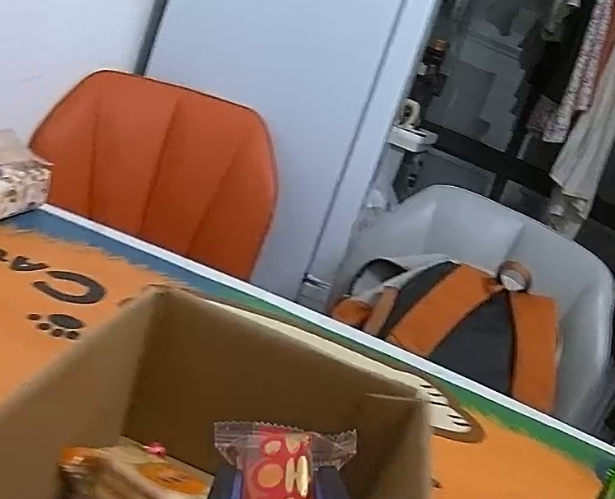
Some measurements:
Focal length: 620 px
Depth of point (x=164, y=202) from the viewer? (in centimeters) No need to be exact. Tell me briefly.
The distance between the lens and point (x=164, y=202) is 116 centimeters.
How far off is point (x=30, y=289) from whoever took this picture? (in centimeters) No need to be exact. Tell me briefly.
The camera is separated from point (x=30, y=289) by 49 centimeters.
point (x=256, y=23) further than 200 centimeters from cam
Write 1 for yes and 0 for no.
0
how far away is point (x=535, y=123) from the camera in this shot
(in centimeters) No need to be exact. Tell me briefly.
The distance between the lens and point (x=535, y=123) is 266 centimeters.
